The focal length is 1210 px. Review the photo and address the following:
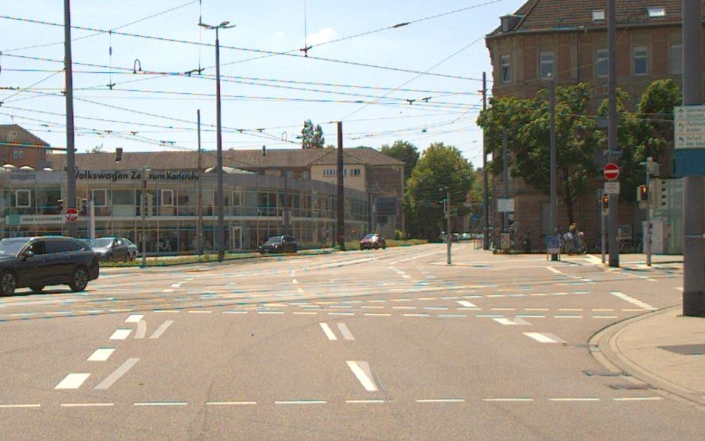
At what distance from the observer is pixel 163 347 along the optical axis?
56.6ft

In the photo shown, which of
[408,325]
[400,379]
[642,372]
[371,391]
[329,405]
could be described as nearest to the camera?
[329,405]

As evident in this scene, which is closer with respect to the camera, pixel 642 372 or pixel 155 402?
pixel 155 402

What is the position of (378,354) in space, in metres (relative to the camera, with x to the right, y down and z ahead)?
(0.34, 1.74, 16.55)

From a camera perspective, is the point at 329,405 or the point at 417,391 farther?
the point at 417,391

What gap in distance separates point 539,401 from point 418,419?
1.88 m

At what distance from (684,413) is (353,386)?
349cm

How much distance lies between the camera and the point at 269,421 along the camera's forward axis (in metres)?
10.5

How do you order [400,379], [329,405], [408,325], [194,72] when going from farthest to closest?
1. [194,72]
2. [408,325]
3. [400,379]
4. [329,405]

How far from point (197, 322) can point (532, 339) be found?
593 centimetres

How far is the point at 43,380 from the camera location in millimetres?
13376

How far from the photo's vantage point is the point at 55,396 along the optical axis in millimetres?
12059

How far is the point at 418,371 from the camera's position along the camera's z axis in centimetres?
1467

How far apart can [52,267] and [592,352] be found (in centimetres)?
1882

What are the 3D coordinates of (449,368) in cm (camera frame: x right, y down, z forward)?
(119, 175, 1520)

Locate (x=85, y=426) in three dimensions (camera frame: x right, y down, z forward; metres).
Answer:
(-2.21, 1.63, 9.88)

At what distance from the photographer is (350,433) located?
389 inches

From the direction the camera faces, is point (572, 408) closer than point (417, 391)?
Yes

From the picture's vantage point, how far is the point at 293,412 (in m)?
11.0

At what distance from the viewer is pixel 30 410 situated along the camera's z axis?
1093cm

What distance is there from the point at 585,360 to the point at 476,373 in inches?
88.2

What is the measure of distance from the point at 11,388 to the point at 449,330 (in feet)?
31.3

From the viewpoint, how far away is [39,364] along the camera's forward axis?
49.1 feet
